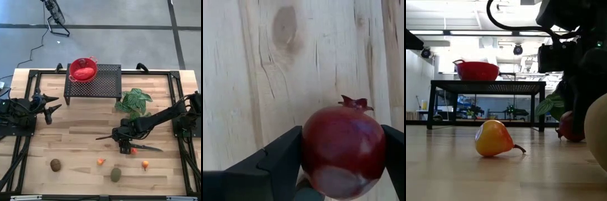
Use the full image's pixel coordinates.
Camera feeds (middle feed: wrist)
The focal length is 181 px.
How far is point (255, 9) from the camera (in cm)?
12.2
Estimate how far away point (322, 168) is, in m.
0.078
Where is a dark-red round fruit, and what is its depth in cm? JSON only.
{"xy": [344, 148], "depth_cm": 7.8}
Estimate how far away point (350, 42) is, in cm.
12.0
